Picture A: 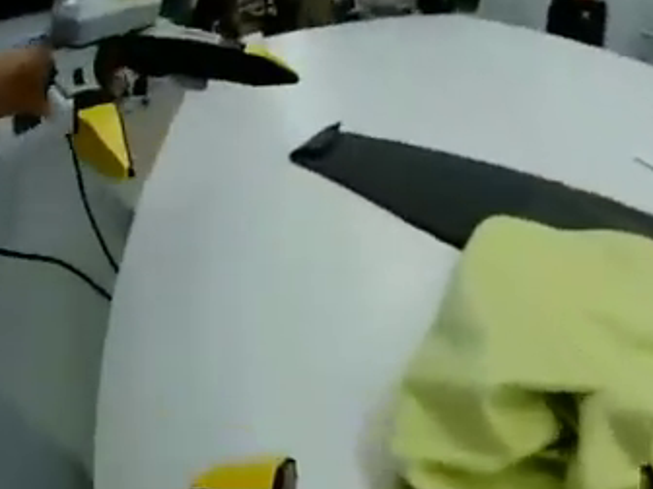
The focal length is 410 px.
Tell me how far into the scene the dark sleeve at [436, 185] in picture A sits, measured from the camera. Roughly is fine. 367 mm.
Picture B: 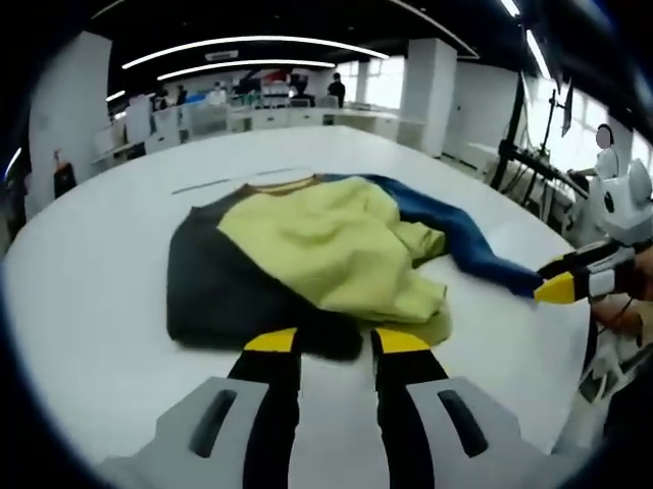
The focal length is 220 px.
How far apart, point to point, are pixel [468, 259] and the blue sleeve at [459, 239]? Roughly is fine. 26 mm.
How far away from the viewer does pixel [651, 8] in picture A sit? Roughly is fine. 1865 mm.
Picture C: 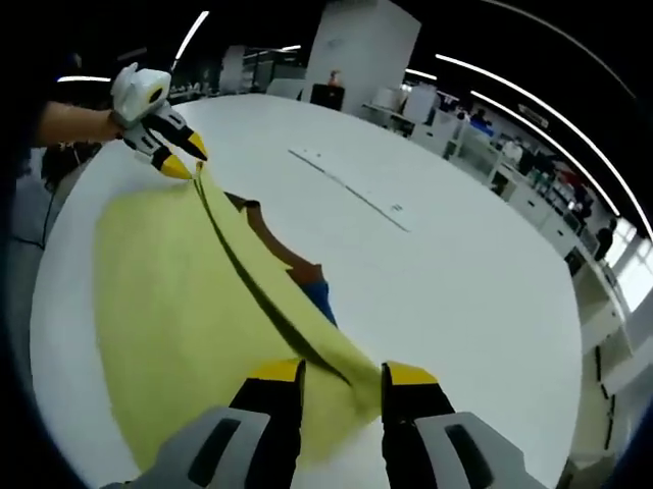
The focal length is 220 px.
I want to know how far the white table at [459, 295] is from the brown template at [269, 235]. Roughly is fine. 221 mm.
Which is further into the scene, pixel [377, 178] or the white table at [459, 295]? Pixel [377, 178].
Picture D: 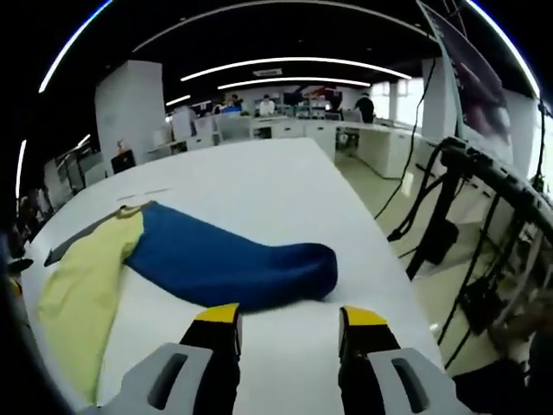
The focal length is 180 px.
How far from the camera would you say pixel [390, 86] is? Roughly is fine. 3513 mm.
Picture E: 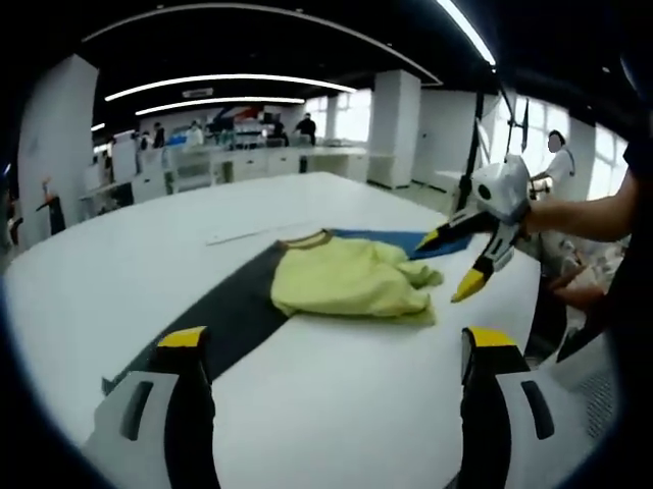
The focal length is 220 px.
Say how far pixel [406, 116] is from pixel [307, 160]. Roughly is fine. 2274 mm.
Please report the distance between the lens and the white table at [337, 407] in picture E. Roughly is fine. 168 mm.
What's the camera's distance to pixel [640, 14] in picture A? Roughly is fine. 1892 mm.
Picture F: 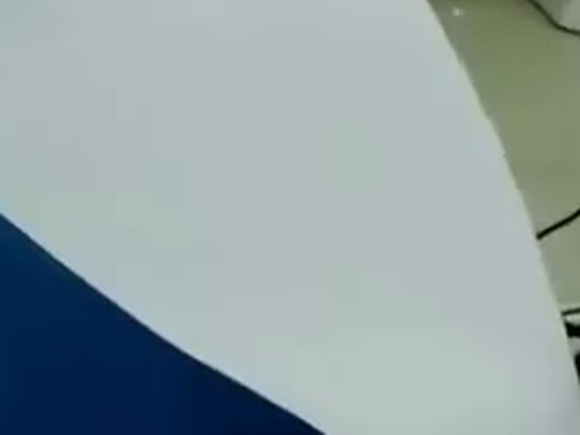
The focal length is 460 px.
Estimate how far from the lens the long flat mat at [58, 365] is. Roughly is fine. 172 mm.
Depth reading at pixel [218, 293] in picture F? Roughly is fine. 199 mm.
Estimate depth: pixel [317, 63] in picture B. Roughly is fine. 4684 mm.
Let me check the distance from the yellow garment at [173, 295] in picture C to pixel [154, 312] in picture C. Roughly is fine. 23 mm.
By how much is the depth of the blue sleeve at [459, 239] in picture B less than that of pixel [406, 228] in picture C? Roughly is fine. 72 mm.
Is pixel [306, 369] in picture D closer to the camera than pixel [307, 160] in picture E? Yes.
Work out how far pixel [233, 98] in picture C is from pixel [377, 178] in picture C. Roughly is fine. 1474 mm.
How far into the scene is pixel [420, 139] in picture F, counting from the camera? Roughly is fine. 252 mm.
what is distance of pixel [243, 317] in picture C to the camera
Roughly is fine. 140 mm.
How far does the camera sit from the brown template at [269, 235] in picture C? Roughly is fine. 213 mm.
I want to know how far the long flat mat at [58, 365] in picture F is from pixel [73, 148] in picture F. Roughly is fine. 138 mm.
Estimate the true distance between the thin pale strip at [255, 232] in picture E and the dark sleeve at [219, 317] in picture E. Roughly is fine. 277 mm.
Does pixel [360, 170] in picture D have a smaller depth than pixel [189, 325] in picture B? No.
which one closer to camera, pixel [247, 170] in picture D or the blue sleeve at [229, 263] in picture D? The blue sleeve at [229, 263] in picture D.
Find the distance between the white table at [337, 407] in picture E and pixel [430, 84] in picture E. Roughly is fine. 5334 mm.
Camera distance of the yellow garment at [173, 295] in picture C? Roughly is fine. 136 mm.
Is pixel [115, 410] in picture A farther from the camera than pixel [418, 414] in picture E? Yes.
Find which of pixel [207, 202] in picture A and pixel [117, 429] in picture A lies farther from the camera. Pixel [207, 202] in picture A.
